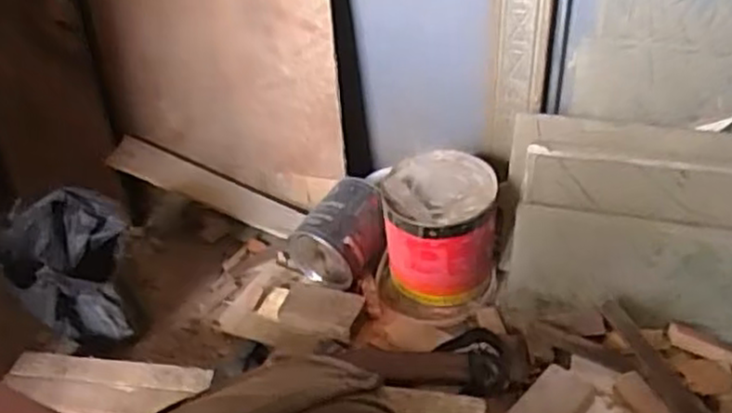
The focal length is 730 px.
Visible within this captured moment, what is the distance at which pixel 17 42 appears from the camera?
1.065 m

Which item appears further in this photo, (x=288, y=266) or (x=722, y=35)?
(x=288, y=266)

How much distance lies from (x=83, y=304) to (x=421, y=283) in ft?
1.401

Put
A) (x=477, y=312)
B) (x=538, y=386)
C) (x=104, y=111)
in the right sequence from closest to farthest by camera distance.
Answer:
(x=538, y=386) < (x=477, y=312) < (x=104, y=111)

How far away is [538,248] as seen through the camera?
96.1 cm

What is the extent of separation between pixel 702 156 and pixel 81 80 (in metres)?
0.862

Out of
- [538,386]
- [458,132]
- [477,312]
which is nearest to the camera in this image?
[538,386]

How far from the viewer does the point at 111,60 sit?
1.141 meters

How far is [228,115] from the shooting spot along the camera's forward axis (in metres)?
1.116

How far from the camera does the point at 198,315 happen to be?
1030mm

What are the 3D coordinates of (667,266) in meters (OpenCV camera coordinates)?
(0.378, 0.075, 0.920)

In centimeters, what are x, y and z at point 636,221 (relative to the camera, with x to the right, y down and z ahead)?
(34.4, 1.9, 93.2)

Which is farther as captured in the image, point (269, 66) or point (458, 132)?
point (458, 132)

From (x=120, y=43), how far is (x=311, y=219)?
0.422 m

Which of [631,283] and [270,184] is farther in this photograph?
[270,184]

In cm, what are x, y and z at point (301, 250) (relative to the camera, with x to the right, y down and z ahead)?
(-9.2, 6.3, 104.9)

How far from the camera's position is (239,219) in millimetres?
1123

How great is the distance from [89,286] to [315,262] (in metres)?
0.317

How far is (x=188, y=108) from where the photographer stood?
3.734ft

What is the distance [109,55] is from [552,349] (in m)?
0.786

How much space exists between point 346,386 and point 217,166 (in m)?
0.803

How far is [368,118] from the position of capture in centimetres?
137.4

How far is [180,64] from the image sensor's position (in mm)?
1102
